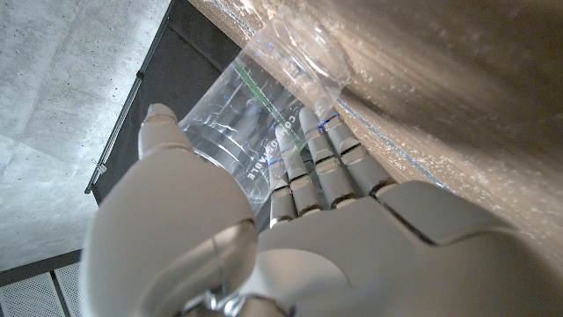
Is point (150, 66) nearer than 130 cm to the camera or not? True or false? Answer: true
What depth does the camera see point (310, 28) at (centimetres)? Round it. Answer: Estimated at 11 cm.
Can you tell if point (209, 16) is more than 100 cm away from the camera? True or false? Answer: false
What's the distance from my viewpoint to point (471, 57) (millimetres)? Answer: Maybe 55 mm.
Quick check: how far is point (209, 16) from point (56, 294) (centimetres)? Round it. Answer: The distance is about 158 cm.
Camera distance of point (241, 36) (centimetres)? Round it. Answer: Close to 37 cm.
